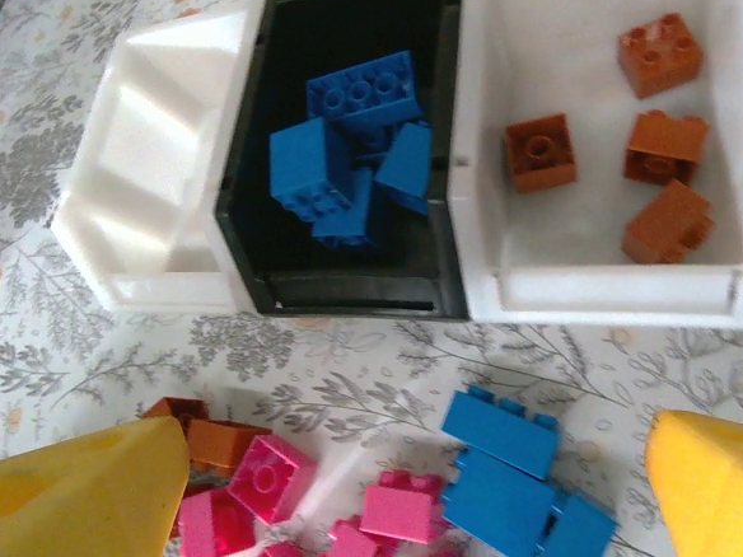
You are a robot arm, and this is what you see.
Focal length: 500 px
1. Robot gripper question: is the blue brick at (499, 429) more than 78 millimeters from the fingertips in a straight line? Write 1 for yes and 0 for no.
1
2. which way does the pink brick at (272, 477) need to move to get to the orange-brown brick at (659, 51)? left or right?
right
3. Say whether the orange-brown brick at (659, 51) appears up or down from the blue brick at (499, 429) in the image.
up
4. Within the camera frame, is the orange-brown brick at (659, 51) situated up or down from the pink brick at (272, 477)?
up
